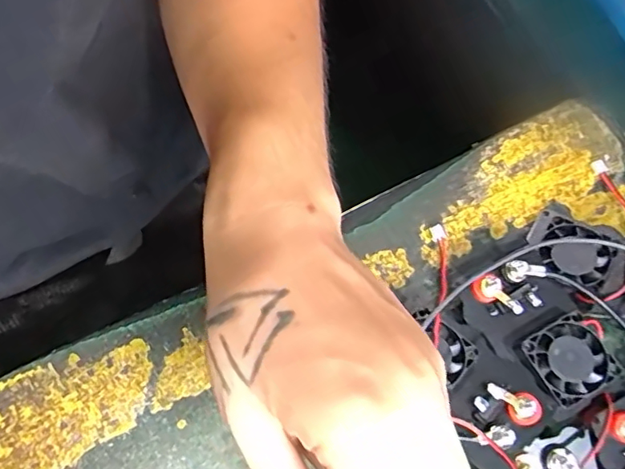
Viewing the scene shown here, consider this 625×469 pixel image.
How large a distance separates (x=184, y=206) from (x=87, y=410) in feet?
0.530

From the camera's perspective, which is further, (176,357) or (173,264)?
(173,264)

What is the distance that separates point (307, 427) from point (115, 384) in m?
0.179

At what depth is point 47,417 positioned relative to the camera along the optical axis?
29.2 centimetres

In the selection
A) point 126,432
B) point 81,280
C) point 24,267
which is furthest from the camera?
point 81,280

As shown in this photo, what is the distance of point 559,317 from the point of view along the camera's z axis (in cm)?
31.8

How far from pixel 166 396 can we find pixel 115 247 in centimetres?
11.5

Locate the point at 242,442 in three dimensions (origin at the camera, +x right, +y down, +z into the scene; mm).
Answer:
(-25, 73, 189)

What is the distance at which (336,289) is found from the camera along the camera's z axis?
18.9 cm

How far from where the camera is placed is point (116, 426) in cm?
29.6

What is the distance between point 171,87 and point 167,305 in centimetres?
13.2

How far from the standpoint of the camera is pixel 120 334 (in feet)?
1.022

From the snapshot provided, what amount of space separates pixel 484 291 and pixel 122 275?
24.2 cm

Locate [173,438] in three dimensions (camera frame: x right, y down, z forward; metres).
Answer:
(-0.079, 0.114, 0.298)

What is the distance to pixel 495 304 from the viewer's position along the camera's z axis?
12.58 inches

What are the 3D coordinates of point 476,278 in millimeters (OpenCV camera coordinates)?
(90, 25, 323)

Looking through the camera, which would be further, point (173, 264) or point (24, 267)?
point (173, 264)

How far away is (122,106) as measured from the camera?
0.295m

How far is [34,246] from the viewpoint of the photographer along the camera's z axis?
32.2 centimetres

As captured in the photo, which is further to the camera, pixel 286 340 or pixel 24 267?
pixel 24 267

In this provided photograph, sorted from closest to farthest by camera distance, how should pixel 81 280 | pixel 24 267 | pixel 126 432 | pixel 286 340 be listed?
pixel 286 340
pixel 126 432
pixel 24 267
pixel 81 280

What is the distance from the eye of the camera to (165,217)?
39.8 centimetres

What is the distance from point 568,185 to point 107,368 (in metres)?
0.309
